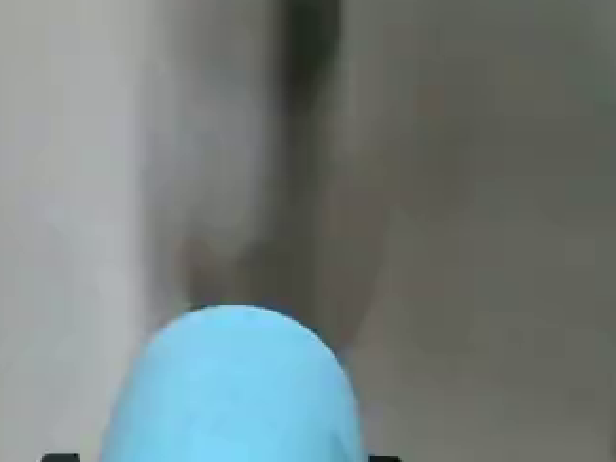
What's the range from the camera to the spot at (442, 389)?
Around 276 millimetres.

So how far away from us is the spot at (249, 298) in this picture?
Around 270 millimetres.

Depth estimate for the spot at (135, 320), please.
Around 270 millimetres.

